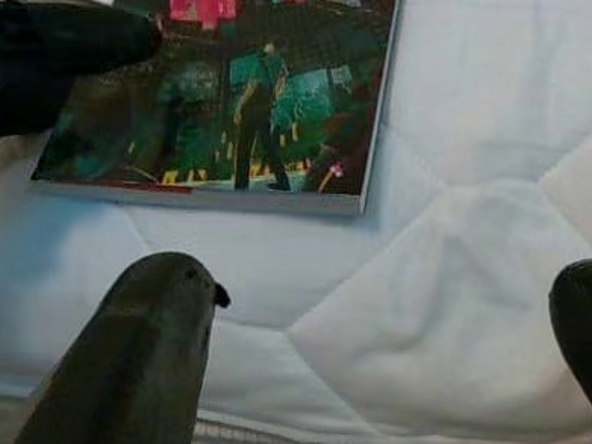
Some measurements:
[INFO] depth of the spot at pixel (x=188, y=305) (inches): 3.4
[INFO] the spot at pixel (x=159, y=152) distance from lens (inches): 9.9
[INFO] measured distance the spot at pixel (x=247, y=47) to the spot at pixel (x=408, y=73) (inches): 2.9
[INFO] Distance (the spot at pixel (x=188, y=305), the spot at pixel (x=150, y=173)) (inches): 6.7
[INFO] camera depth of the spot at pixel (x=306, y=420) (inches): 9.5
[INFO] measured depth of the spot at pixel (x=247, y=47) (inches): 10.4
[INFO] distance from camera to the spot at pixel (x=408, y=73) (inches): 9.0
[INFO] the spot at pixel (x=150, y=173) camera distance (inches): 9.8
